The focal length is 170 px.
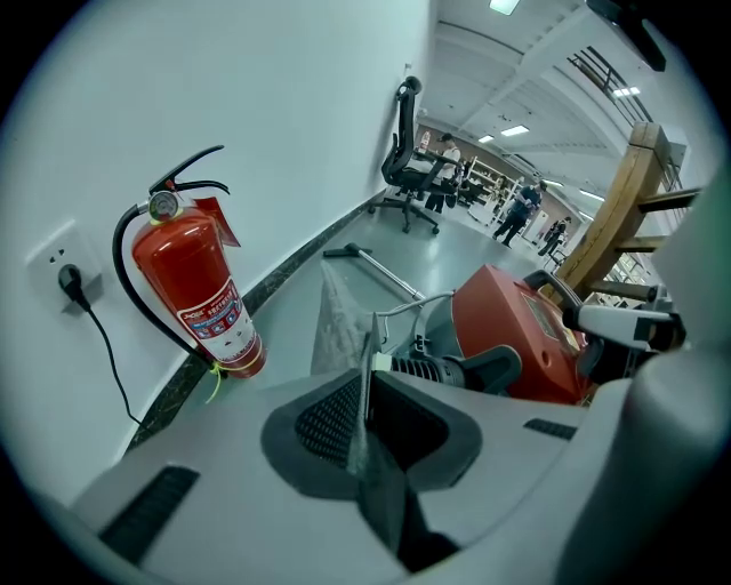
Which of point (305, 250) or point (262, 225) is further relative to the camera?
point (305, 250)

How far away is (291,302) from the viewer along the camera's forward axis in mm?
593

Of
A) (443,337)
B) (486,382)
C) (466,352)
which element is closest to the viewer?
(486,382)

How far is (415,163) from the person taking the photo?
108.9cm

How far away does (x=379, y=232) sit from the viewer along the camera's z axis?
4.008 ft

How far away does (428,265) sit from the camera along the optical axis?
105.6cm

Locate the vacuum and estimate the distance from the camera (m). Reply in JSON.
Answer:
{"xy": [515, 333], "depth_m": 0.114}

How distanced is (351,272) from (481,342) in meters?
0.684

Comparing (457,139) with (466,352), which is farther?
(457,139)

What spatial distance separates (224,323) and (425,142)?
195.5 centimetres

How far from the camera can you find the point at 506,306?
13.0 centimetres

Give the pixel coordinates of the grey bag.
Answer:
(335,320)

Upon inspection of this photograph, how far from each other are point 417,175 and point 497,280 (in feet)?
4.218

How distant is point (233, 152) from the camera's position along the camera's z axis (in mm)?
247

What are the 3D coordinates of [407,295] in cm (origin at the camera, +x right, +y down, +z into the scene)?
(18.7, 2.8, 76.1)

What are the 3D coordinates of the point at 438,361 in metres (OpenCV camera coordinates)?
(0.062, 0.062, 0.136)

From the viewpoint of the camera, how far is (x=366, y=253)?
0.891 meters

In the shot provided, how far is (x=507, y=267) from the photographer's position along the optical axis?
62.96 inches

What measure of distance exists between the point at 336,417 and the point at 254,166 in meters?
0.497
